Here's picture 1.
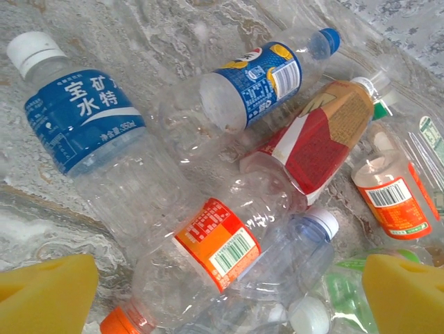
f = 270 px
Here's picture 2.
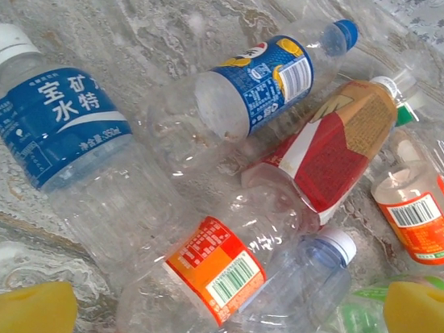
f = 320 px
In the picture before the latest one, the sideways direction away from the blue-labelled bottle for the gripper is right.
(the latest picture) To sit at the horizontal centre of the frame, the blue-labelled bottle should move right.
